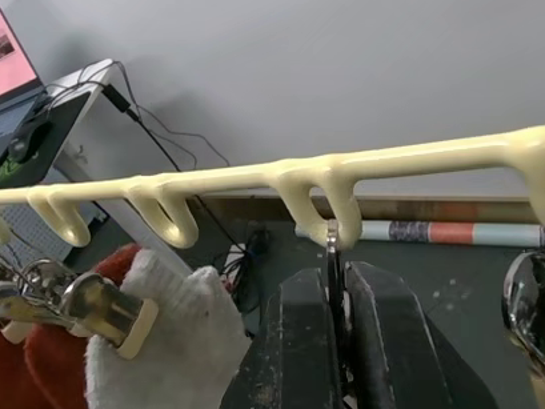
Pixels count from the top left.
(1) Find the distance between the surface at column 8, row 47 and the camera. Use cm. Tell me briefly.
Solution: Close to 115.9 cm.
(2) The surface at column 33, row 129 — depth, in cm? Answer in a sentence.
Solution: The surface at column 33, row 129 sits about 101.7 cm away.
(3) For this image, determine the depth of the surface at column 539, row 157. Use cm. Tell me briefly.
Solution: 7.5 cm or so.
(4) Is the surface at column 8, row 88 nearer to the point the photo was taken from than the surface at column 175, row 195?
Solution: No.
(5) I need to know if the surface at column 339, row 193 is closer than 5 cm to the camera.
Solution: No.
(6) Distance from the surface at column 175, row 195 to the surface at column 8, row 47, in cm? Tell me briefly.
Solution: Approximately 123.6 cm.
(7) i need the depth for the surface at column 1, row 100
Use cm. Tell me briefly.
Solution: 123.2 cm from the camera.
